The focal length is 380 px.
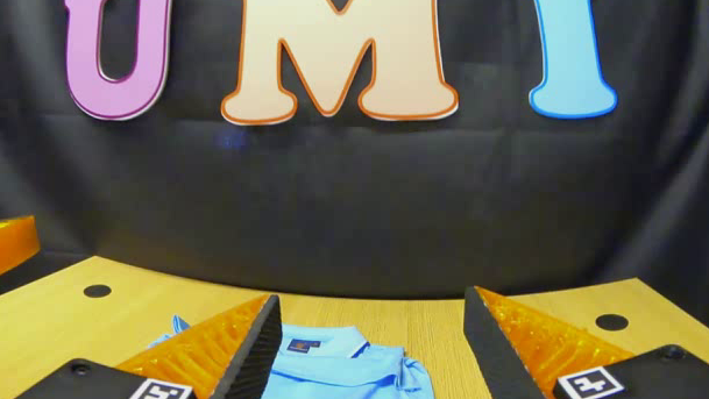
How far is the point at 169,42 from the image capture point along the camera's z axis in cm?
47.3

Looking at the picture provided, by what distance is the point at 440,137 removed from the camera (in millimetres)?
515

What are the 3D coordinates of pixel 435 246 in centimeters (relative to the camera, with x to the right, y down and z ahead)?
(12.5, 8.5, 56.8)

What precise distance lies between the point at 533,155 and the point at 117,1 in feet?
2.410

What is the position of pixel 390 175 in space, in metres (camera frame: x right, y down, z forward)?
(0.052, -0.039, 0.533)

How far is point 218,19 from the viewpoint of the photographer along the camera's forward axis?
47.7 cm

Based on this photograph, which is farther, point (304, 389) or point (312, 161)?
point (312, 161)

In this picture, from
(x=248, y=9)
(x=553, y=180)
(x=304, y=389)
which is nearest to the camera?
(x=304, y=389)

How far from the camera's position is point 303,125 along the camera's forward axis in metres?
0.515

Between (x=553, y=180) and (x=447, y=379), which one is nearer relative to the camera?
(x=447, y=379)

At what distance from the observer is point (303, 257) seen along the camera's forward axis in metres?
0.585

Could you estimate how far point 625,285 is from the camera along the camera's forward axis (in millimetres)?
514

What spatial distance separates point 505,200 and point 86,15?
30.34 inches

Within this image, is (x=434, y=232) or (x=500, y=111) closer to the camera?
(x=500, y=111)

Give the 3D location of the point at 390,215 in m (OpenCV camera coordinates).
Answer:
(0.053, 0.028, 0.553)

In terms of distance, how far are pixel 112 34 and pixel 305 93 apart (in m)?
0.355

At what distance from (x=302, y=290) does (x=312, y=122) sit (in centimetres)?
31.2

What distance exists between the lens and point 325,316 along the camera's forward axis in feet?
1.741

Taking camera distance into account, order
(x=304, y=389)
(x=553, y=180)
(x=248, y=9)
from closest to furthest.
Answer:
(x=304, y=389) → (x=248, y=9) → (x=553, y=180)

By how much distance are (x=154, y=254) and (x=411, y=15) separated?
2.045 feet

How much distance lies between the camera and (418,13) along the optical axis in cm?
47.1

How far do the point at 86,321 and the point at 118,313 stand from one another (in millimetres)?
58

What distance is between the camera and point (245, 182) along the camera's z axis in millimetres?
546
